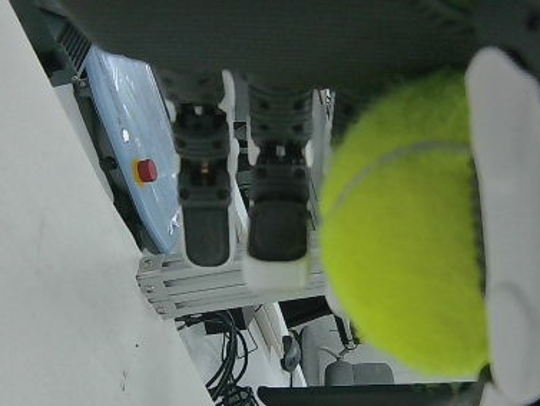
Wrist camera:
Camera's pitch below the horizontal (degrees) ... 12
